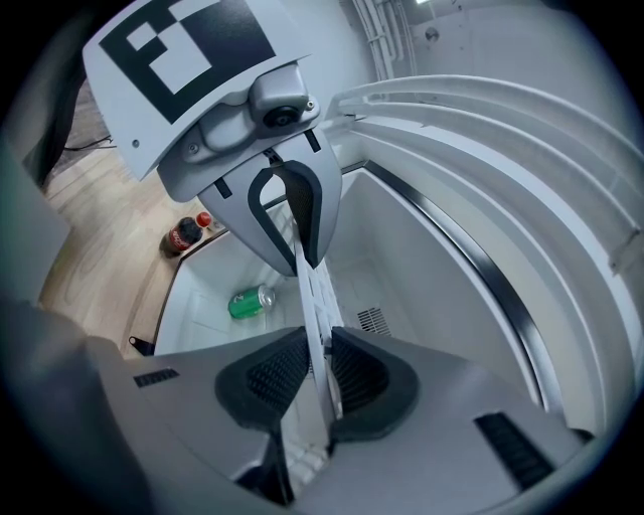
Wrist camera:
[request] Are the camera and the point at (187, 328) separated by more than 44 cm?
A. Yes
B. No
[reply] B
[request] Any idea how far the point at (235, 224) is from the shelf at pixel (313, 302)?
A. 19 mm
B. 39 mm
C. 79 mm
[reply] C
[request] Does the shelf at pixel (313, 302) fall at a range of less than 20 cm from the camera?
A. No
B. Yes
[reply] B
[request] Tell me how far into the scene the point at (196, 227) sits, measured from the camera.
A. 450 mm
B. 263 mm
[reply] B
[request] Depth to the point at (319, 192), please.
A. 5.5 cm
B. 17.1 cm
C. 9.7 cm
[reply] C
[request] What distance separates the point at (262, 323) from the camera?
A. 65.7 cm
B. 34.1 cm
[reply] B
